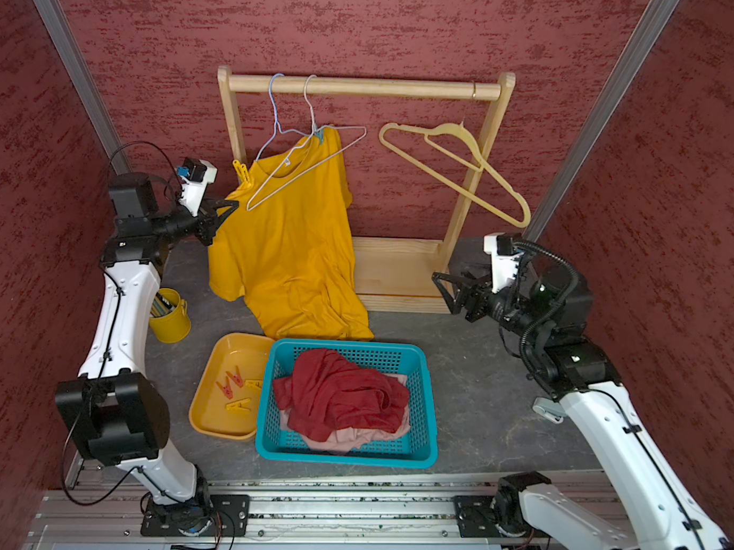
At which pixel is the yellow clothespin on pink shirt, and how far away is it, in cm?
(237, 404), 88.5 cm
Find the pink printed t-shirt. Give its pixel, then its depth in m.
(348, 440), 0.803 m
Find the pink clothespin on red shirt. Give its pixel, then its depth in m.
(238, 378), 0.924 m
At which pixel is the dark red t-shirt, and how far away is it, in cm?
(325, 396), 76.5 cm
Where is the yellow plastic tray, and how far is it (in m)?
(225, 405), 0.881 m
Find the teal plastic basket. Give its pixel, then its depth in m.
(412, 448), 0.825 m
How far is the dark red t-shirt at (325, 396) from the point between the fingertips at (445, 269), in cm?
33.9
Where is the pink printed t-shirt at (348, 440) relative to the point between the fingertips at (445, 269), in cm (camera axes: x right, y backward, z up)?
-17.0, -10.6, -35.3
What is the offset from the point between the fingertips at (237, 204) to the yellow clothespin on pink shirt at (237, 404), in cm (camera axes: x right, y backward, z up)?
-2.8, -12.8, -43.5
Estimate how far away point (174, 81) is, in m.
0.875
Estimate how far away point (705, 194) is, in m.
0.684
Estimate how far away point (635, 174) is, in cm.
83.9
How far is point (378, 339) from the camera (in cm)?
102.3
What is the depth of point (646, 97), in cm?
81.3
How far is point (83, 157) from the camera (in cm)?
89.3
